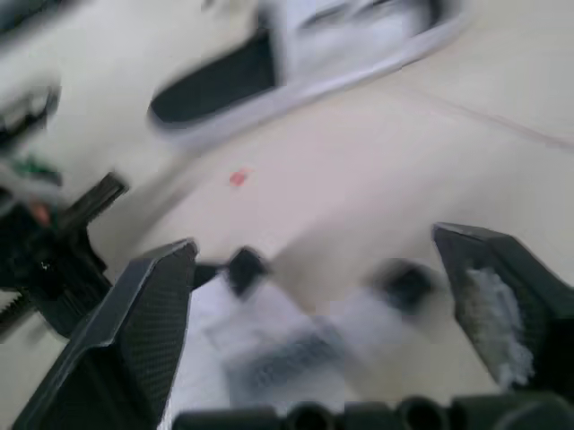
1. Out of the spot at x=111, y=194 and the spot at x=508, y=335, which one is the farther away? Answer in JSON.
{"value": "spot at x=111, y=194"}
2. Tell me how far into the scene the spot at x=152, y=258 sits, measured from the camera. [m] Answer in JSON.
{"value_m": 0.078}
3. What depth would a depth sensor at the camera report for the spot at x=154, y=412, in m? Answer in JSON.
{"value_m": 0.070}
